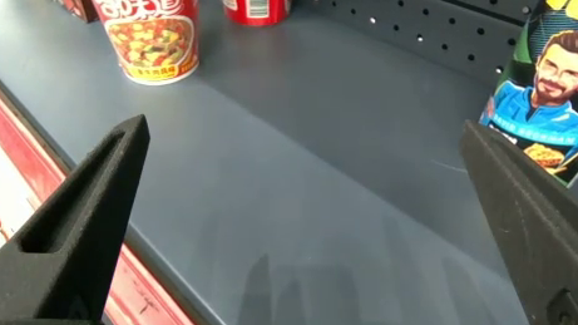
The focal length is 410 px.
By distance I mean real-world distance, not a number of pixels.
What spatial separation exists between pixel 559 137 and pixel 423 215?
85 mm

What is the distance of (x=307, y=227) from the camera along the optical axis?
24.1 centimetres

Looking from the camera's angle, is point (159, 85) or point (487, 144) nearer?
point (487, 144)

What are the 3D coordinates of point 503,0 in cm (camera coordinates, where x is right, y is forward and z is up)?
(15.3, 28.8, 11.6)

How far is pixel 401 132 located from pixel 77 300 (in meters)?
0.251

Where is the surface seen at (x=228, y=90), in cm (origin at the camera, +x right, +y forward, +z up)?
(-4.9, 32.5, 5.8)

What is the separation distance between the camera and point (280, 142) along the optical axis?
0.287 meters

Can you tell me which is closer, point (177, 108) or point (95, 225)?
point (95, 225)

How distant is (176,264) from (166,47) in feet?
0.565

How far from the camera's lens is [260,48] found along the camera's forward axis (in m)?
0.367

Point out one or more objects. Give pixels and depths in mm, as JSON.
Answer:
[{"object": "grey shelf", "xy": [292, 143], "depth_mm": 286}]

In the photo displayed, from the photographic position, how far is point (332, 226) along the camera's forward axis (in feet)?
0.795

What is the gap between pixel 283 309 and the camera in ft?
0.692

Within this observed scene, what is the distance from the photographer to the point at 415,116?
11.91 inches

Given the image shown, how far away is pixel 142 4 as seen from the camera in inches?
10.96

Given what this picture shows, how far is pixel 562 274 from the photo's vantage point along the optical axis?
8.1cm

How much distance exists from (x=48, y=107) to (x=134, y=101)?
68 mm

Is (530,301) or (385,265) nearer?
(530,301)
